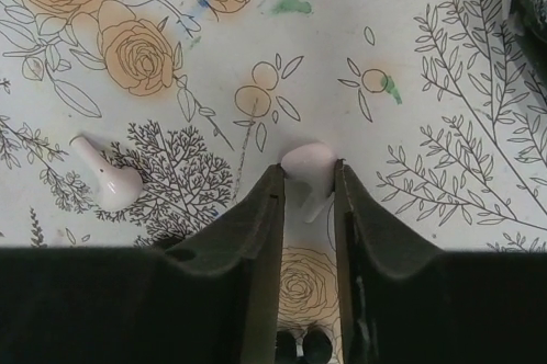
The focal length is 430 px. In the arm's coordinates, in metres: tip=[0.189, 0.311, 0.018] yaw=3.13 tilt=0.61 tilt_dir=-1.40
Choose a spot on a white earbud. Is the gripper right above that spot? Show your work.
White earbud: pixel (312, 161)
Where the gripper would land: (311, 173)
Offset right in the picture ≈ 0.001 m
Offset up in the picture ≈ 0.005 m
Picture right, in the arm's axes = (cos(yaw), sin(yaw)) = (cos(3.13), sin(3.13)) = (-1.000, 0.012)
Picture up, in the arm's axes = (-sin(yaw), cos(yaw)) = (-0.012, -1.000)
Move = offset right * picture right + offset up * picture up = 0.001 * (-1.000, 0.012) + 0.005 * (-0.012, -1.000) = (-0.001, -0.005) m
Goal = tip + move = (0.189, 0.311) + (-0.001, -0.005) = (0.188, 0.306) m
Length of the move = sqrt((-0.001)^2 + (-0.005)^2) = 0.005 m
Lined up (within 0.02 m)? 0.005 < 0.02, so yes
